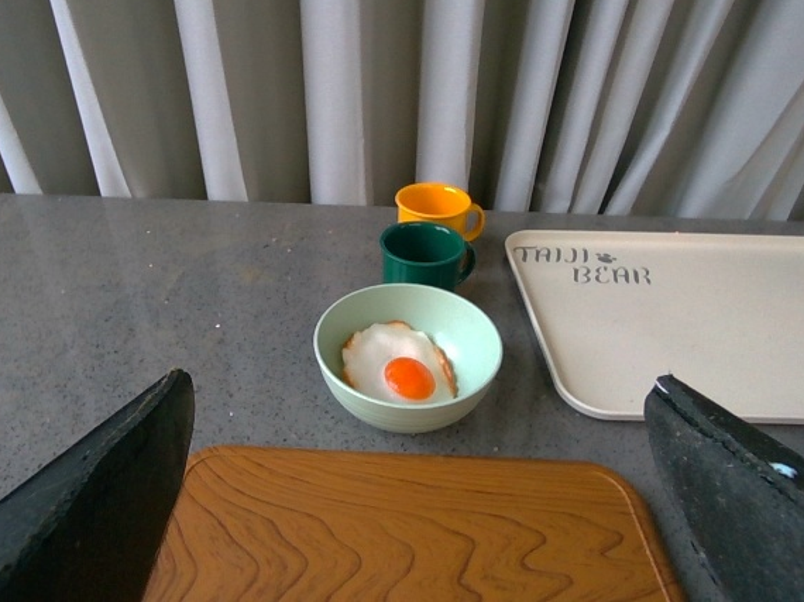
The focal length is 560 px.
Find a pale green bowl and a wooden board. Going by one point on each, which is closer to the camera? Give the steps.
Pale green bowl: pixel (457, 326), depth ~ 43.6 cm
Wooden board: pixel (270, 523), depth ~ 32.0 cm
Comparison: 32.0 < 43.6
Answer: wooden board
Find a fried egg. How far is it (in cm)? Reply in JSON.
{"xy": [391, 361], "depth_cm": 41.3}
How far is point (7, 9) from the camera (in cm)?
59.7
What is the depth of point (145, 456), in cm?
8.1
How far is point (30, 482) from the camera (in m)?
0.070
